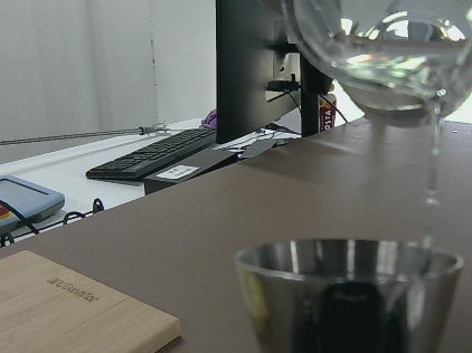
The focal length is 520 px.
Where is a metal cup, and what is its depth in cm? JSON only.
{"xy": [347, 313], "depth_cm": 11.5}
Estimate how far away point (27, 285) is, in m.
0.505
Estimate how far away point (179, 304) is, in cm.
50.6
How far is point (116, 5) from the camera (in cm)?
235.9
